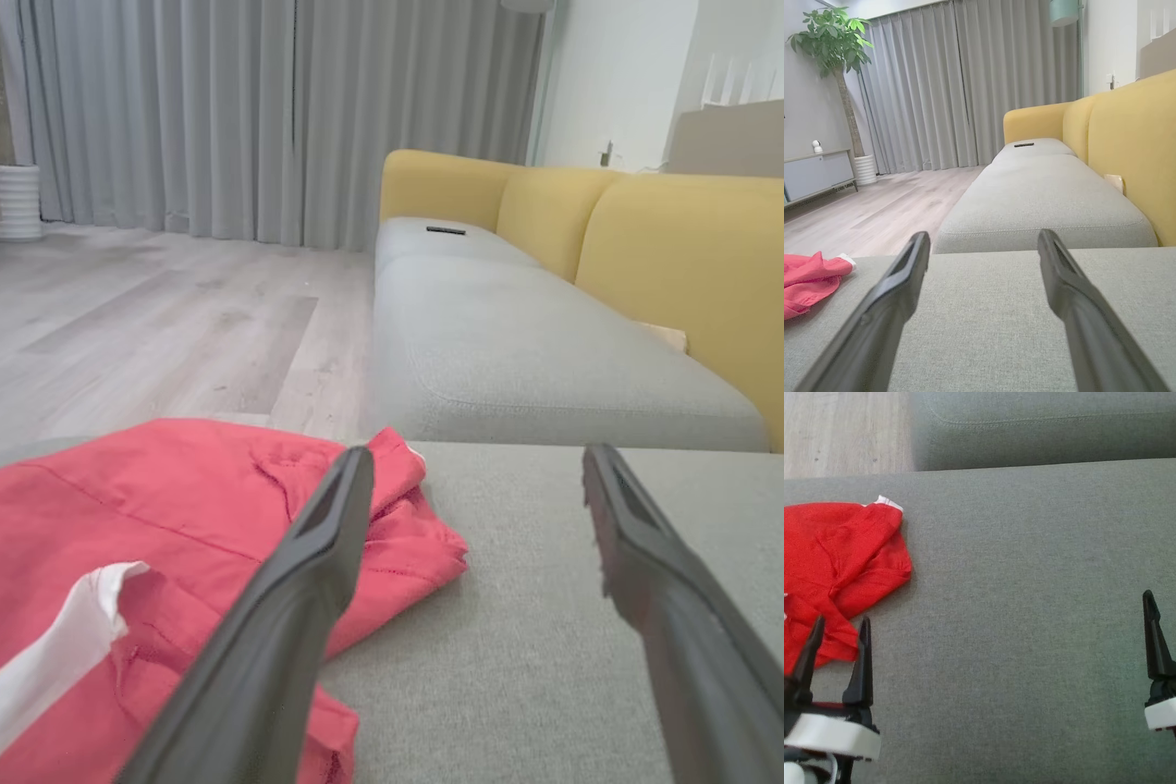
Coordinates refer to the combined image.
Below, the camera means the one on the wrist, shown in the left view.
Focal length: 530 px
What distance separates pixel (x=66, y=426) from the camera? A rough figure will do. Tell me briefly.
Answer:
The depth is 1.2 m.
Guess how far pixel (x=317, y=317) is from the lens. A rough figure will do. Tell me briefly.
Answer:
About 2.2 m from the camera.
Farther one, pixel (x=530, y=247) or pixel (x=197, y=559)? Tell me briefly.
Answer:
It's pixel (x=530, y=247).
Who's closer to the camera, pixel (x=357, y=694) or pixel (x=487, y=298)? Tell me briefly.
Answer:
That would be pixel (x=357, y=694).
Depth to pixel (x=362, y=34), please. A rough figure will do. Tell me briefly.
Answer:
I'd estimate 3.3 m.
